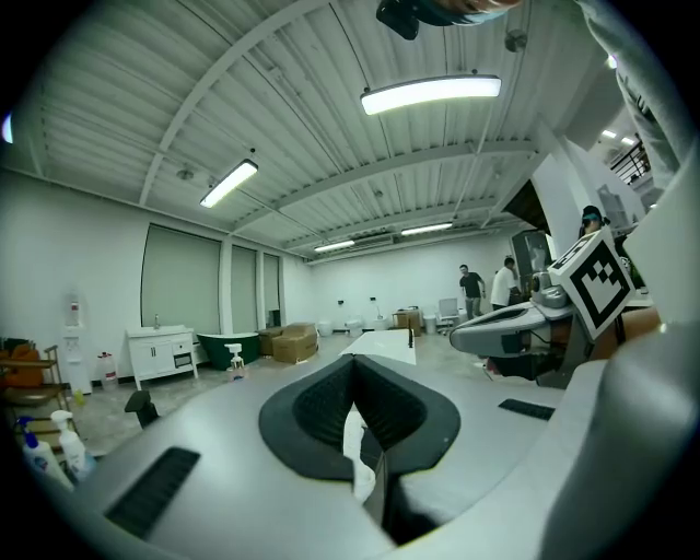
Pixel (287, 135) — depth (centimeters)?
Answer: Its depth is about 141.9 centimeters.
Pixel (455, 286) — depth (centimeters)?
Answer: Its depth is about 442.3 centimeters.
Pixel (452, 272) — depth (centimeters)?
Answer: Its depth is about 448.0 centimeters.
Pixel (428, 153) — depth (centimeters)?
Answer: Its depth is about 175.3 centimeters.
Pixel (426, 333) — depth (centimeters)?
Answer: Its depth is about 420.5 centimeters.
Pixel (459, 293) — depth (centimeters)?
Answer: Its depth is about 435.7 centimeters.
